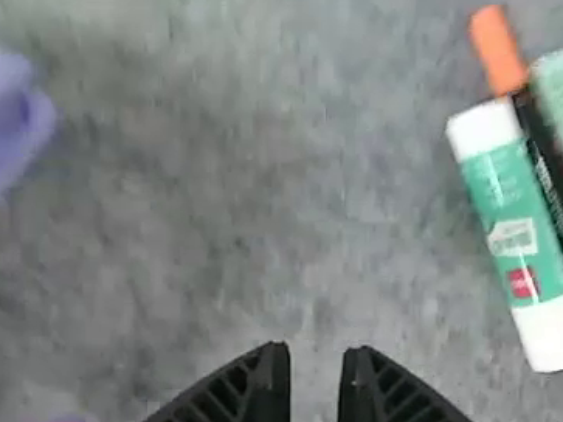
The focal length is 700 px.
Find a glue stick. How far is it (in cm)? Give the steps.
Position in the image: (486, 137)
Edges: (489, 248), (552, 226)
Apparent span = √((552 − 489)² + (248 − 226)²) = 67 px
True span ≈ 2.0 cm
Depth = focal length × true span / apparent span = 700 × 2.0 / 67 = 20.9 cm
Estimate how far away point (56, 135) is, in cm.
22.4
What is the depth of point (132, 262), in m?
0.224
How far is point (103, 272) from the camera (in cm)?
22.3
